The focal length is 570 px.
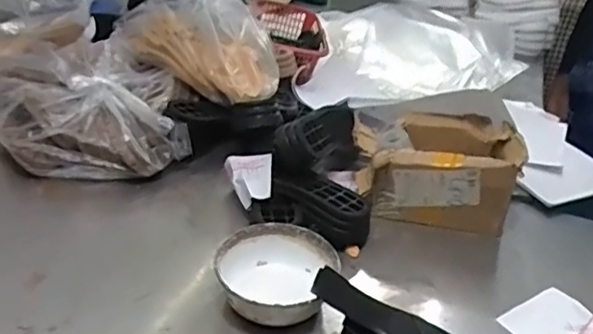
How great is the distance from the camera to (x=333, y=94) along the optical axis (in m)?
1.375

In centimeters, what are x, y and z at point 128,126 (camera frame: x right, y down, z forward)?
(-28.5, -6.8, 96.8)

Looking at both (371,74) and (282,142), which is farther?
(371,74)

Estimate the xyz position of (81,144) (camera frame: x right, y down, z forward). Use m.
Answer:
(-0.348, -0.036, 0.927)

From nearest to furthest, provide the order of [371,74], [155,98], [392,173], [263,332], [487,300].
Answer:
1. [263,332]
2. [487,300]
3. [392,173]
4. [155,98]
5. [371,74]

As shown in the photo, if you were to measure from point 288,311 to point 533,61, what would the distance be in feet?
4.029

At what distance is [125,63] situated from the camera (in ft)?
3.562

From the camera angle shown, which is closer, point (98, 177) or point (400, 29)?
point (98, 177)

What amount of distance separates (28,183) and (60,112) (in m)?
0.131

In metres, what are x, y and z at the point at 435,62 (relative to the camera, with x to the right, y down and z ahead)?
(0.362, -0.273, 1.491)

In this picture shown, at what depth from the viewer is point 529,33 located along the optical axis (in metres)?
1.534

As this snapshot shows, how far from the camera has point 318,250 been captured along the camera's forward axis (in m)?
0.768

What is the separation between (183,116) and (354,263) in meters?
0.419

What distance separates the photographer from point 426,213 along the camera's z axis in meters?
0.892

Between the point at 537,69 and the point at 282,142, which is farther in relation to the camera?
the point at 537,69

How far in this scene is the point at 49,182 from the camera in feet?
3.186

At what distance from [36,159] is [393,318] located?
2.126 ft

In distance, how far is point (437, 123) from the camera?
96.0 centimetres

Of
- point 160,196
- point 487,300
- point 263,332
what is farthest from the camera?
point 160,196

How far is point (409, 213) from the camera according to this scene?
90.2cm

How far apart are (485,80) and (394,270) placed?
74.7cm

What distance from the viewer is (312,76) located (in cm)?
138.6

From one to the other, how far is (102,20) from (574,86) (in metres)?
1.888
